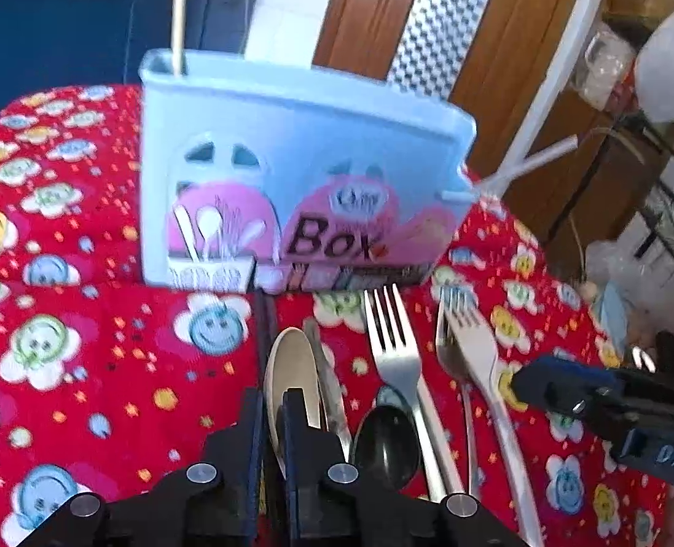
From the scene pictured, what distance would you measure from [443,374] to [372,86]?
0.553 ft

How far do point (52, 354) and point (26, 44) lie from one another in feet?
2.21

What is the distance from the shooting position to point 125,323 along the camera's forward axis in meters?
0.16

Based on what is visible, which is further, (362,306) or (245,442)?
(362,306)

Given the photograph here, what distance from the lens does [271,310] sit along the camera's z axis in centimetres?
19.3

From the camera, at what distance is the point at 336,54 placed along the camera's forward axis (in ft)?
4.38

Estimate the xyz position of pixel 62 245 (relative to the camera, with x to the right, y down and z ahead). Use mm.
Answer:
(-166, -20, 188)

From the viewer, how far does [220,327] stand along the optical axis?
175 mm

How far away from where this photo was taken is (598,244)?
559 mm

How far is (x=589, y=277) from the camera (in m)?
0.55

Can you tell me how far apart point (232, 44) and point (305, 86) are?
53.17 inches

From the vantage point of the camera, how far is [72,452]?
10.7cm

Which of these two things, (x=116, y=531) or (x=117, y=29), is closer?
(x=116, y=531)

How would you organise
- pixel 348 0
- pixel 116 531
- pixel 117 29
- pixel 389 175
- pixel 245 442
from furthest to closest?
pixel 348 0
pixel 117 29
pixel 389 175
pixel 245 442
pixel 116 531

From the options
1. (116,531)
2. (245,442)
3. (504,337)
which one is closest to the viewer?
(116,531)

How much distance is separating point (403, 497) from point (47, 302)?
0.585 ft

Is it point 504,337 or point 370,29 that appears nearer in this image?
point 504,337

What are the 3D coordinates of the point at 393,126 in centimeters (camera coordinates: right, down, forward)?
(2.6, -6.5, 15.8)

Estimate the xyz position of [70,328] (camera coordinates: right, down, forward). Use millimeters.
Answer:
(-122, 24, 143)

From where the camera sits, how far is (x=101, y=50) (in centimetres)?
61.9

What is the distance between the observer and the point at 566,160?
102.4 centimetres

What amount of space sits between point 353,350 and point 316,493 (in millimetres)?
119

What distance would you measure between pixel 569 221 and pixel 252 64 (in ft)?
2.75
